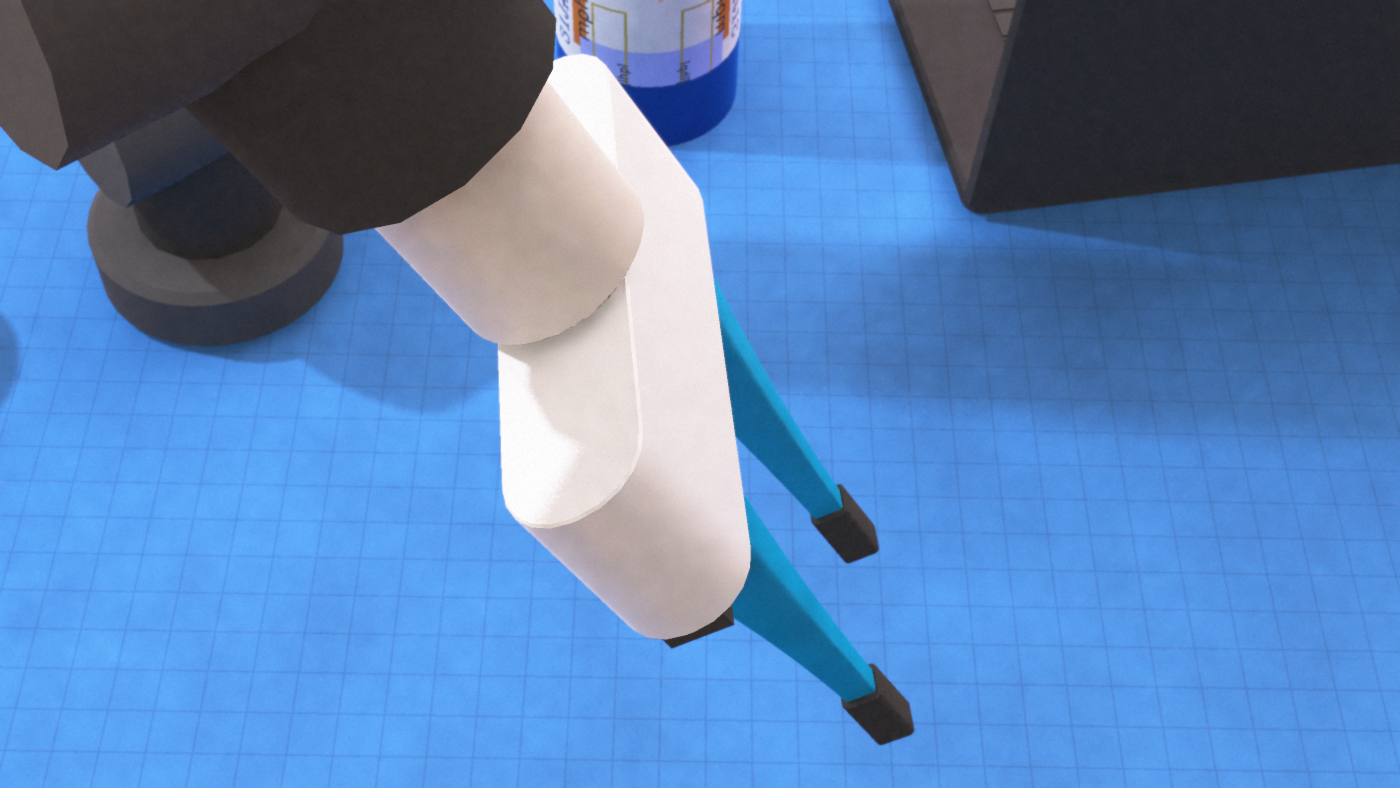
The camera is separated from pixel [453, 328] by 83.2 cm.
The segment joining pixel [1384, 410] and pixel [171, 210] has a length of 52.4 cm.
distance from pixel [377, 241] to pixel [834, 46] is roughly 25.5 cm
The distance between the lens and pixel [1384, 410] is 81.5 cm.
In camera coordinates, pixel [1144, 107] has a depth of 82.9 cm.
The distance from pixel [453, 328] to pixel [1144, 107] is 32.0 cm.
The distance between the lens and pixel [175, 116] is 72.6 cm.
